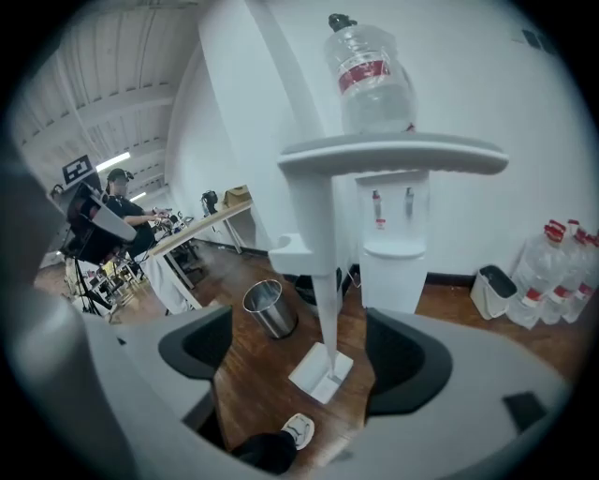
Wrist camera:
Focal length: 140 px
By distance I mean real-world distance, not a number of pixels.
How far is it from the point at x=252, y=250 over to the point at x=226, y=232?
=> 71 cm
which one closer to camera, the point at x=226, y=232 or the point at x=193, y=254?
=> the point at x=226, y=232
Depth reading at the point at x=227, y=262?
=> 206 cm
